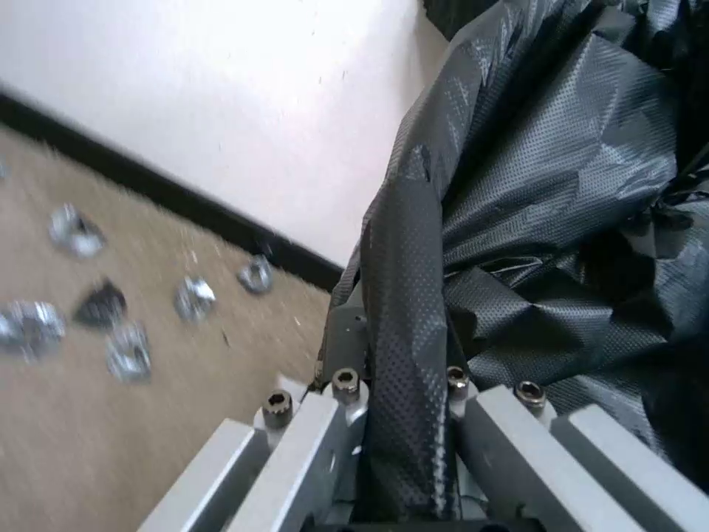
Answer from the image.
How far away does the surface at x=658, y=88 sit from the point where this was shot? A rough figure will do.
about 7 inches
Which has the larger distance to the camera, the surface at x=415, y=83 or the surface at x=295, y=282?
the surface at x=295, y=282
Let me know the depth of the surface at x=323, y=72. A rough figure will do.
about 18 inches
